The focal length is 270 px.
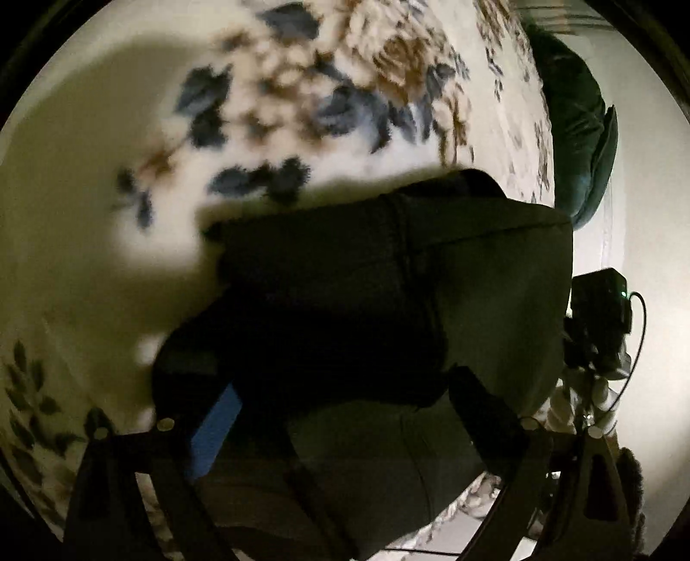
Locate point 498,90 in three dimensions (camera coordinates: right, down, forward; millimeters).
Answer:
(173, -229, 194)

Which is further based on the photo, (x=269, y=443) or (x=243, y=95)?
(x=269, y=443)

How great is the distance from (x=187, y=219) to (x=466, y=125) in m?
0.194

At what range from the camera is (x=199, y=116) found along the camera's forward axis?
0.060 m

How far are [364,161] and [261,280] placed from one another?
69 millimetres

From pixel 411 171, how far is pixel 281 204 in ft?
0.255

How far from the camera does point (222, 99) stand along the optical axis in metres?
0.063

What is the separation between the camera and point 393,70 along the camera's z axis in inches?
4.05

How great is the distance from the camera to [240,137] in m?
0.072

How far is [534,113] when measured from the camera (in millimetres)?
350

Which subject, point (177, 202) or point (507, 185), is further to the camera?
point (507, 185)

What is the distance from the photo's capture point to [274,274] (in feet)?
0.286

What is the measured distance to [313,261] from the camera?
0.092m

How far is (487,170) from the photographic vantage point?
187mm

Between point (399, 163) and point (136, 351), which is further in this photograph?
point (399, 163)

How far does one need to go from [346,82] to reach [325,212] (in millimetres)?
64

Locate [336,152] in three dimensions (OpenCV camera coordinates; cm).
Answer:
(-0.4, -5.7, 9.7)

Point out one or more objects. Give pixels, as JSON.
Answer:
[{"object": "floral blanket", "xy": [301, 86]}, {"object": "dark garment", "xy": [388, 294]}]
